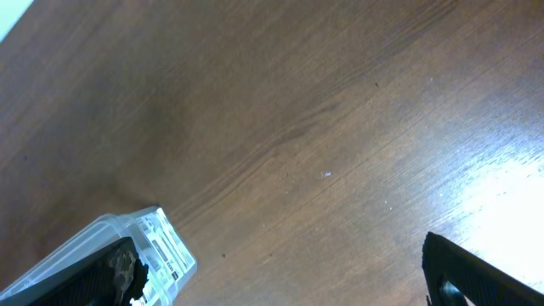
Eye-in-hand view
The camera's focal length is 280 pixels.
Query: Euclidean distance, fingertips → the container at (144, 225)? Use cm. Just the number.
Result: 29.5
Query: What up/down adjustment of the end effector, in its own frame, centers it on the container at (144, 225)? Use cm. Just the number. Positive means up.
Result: -15.3
